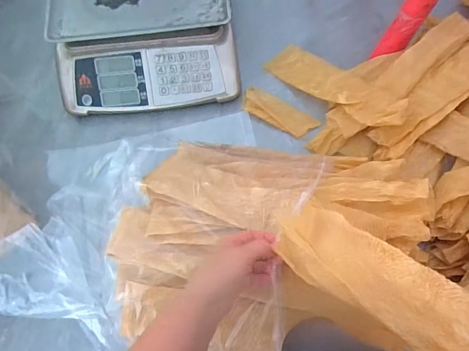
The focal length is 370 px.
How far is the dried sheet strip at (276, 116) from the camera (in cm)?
73.3
